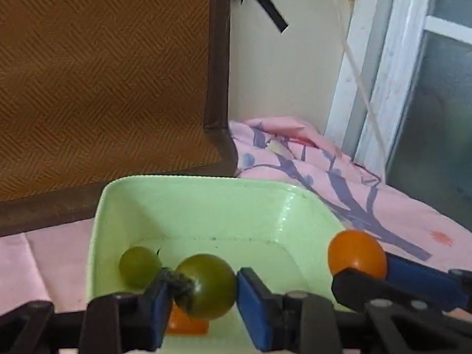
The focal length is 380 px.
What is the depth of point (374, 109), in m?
0.574
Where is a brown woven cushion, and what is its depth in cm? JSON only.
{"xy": [53, 26], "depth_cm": 31.9}
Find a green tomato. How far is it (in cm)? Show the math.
Pixel: (210, 295)
Edge pixels: (205, 319), (206, 254)
Span in pixels = sqrt((206 - 205)**2 + (319 - 254)**2) = 65 px
True span ~ 2.5 cm
Depth = focal length * true span / span in pixels = 380 * 2.5 / 65 = 14.6 cm
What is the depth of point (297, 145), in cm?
53.0
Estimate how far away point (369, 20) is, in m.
0.536
